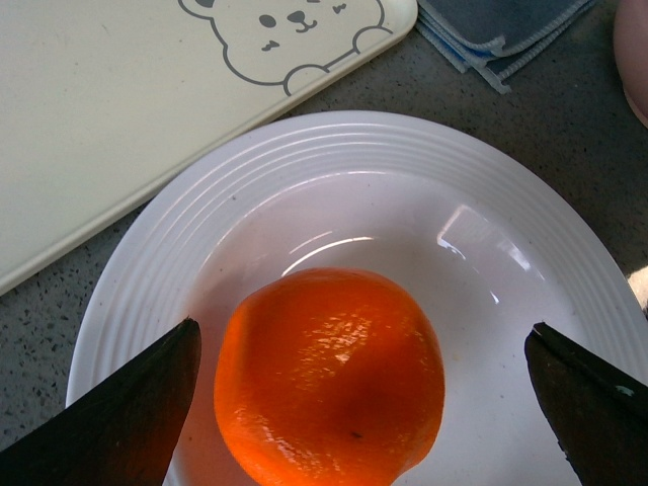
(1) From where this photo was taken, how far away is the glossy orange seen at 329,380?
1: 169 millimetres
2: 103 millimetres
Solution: 2
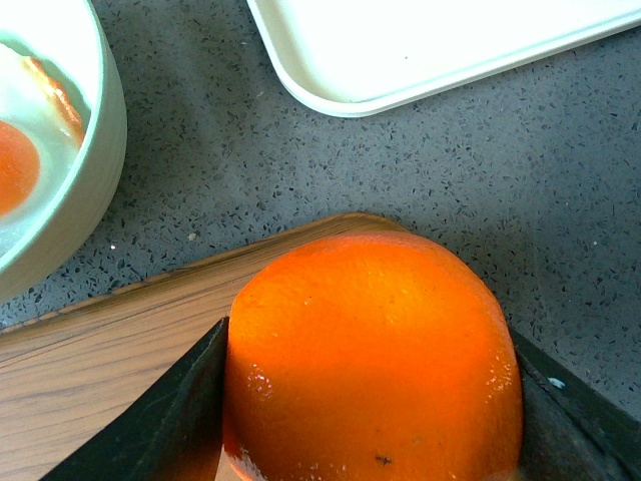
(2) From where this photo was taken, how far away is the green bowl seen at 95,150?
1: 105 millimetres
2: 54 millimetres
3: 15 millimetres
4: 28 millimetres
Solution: 1
